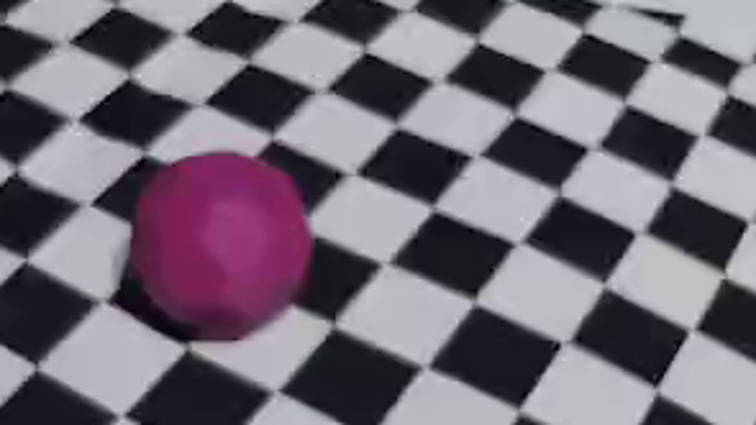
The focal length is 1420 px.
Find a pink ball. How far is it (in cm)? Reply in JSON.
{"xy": [221, 231], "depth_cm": 25.0}
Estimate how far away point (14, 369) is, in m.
0.265
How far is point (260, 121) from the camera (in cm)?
31.4
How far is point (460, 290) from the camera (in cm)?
27.8
